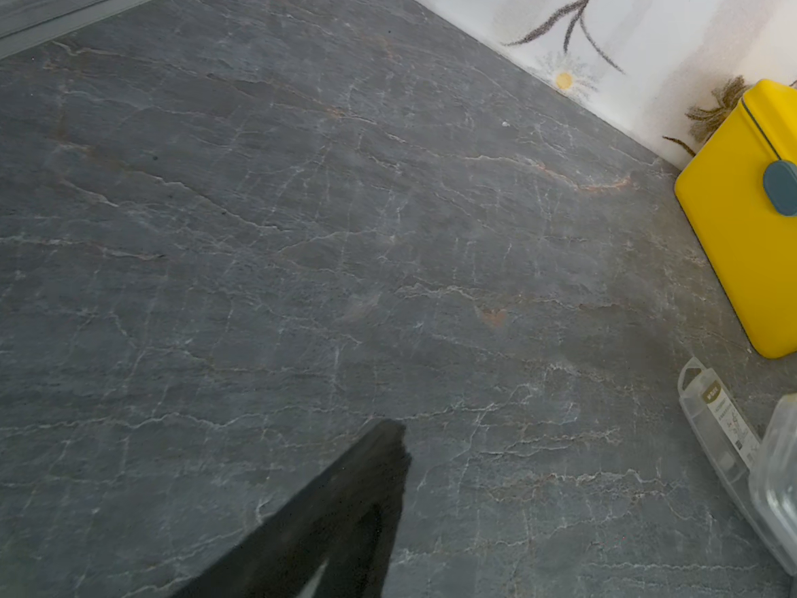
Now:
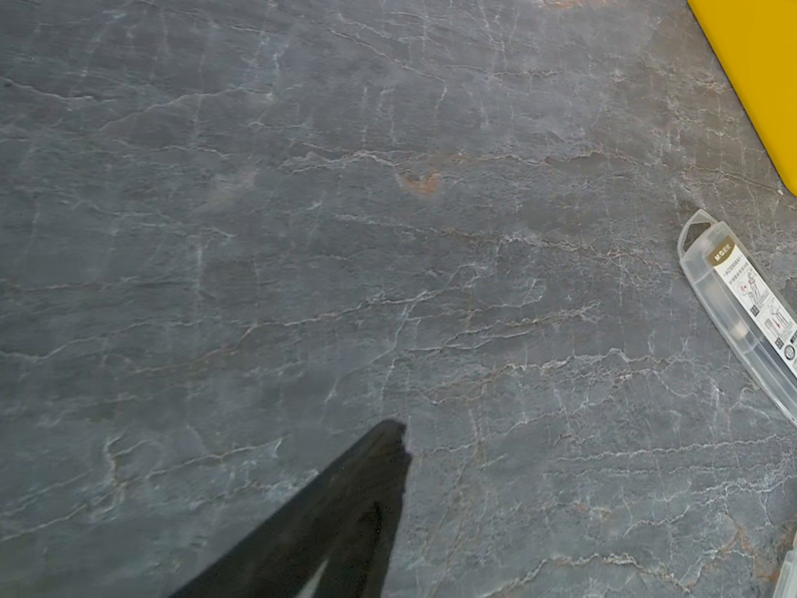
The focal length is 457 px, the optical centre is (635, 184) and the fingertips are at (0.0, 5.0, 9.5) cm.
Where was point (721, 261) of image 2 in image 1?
[712, 400]
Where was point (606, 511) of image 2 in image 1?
out of view
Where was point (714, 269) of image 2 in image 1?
[707, 406]
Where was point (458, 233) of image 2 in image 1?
[517, 358]
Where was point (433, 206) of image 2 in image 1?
[500, 334]
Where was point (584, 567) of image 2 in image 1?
out of view
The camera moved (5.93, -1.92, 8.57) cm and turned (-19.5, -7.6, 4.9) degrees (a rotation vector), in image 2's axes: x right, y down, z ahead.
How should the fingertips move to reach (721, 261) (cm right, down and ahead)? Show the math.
In image 1: (712, 400)
Lens distortion: small
Corrected for the turn = (712, 400) rotated by (19.5, 7.6, -4.9) degrees = (777, 225)
Shift in x = 777 − 721 = 56 px
Pixels from centre = 777 − 635 = 142 px
Depth = (focal length × move right − pixels from centre × move ahead) ÷ shift = (457 × 5.93 − 142 × 8.57) ÷ 56 = (2710.01 − 1216.94) ÷ 56 = 1493.07 ÷ 56 = 26.7 cm
Right of the camera ≈ 5.0 cm
Down from the camera ≈ 4.2 cm
From the fingertips = (right, down, depth) − fingertips = (5.0, 4.2, 26.7) − (0.0, 5.0, 9.5) = (5.0, -0.8, 17.2) cm
Between the fingers? no
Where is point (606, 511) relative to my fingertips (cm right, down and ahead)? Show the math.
In image 1: out of view, so can't triangulate
Estimated depth ≈ 20.8 cm
Right of the camera ≈ -1.3 cm
Down from the camera ≈ 14.0 cm
From the fingertips = (right, down, depth) − fingertips = (-1.3, 14.0, 20.8) − (0.0, 5.0, 9.5) = (-1.3, 9.0, 11.3) cm
Between the fingers? no
